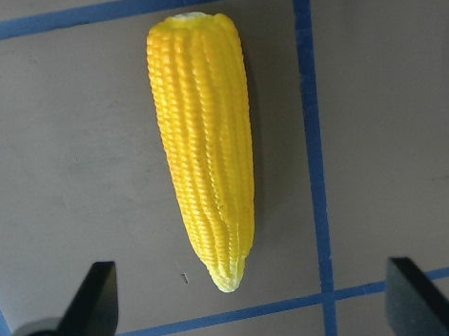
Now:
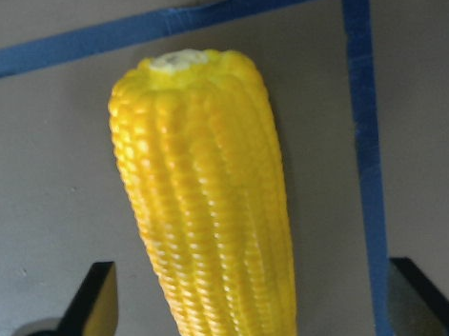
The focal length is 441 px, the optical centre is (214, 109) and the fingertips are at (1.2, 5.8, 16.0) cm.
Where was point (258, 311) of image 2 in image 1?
[226, 175]
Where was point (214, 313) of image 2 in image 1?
[199, 172]
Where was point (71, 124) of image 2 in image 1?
[118, 58]
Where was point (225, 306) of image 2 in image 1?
[206, 167]
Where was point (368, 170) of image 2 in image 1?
[309, 108]
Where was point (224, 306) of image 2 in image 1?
[206, 167]
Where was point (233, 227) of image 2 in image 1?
[213, 112]
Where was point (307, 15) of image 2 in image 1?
[270, 0]
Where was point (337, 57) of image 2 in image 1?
[289, 28]
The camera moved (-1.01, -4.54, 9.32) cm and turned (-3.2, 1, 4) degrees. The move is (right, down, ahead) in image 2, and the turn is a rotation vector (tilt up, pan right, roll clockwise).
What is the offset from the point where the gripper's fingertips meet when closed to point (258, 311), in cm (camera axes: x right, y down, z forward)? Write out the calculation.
In image 1: (226, 175)
Lens distortion: small
Corrected for the turn = (226, 175) rotated by (3.2, -1, -4) degrees = (222, 149)
Parallax in y = 149 − 311 = -162 px
Pixels from centre = 149 − 109 = 40 px
Depth = (focal length × move down − pixels from centre × move ahead) / parallax = (441 × (-4.54) − 40 × 9.32) / (-162) = (-2002.14 − 372.8) / (-162) = -2374.94 / (-162) = 14.7 cm
Right of the camera = (x − centre x) × depth / focal length = (258 − 214) × 14.7 / 441 = 1.5 cm
Down from the camera = (y − centre y) × depth / focal length = (311 − 109) × 14.7 / 441 = 6.7 cm
Offset = (right, down, depth) − fingertips = (1.5, 6.7, 14.7) − (1.2, 5.8, 16.0) = (0.3, 0.9, -1.3) cm
Between the fingers? yes
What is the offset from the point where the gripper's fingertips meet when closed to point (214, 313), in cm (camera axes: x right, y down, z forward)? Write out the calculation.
In image 1: (199, 172)
Lens distortion: small
Corrected for the turn = (199, 172) rotated by (3.2, -1, -4) degrees = (195, 148)
Parallax in y = 148 − 313 = -165 px
Pixels from centre = 148 − 109 = 39 px
Depth = (focal length × move down − pixels from centre × move ahead) / parallax = (441 × (-4.54) − 39 × 9.32) / (-165) = (-2002.14 − 363.48) / (-165) = -2365.62 / (-165) = 14.3 cm
Right of the camera = (x − centre x) × depth / focal length = (214 − 214) × 14.3 / 441 = 0.0 cm
Down from the camera = (y − centre y) × depth / focal length = (313 − 109) × 14.3 / 441 = 6.6 cm
Offset = (right, down, depth) − fingertips = (0.0, 6.6, 14.3) − (1.2, 5.8, 16.0) = (-1.2, 0.8, -1.7) cm
Between the fingers? yes
